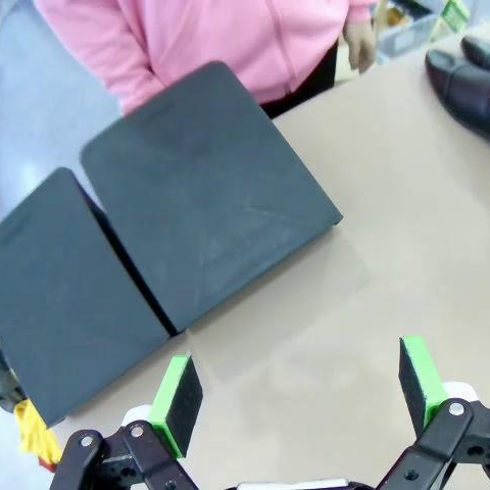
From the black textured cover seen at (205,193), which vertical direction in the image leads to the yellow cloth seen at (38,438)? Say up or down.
down
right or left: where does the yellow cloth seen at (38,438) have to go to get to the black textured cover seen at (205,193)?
right
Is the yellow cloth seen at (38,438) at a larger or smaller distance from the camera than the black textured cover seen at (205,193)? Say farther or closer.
farther
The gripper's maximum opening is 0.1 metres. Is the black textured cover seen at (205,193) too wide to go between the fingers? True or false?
True.
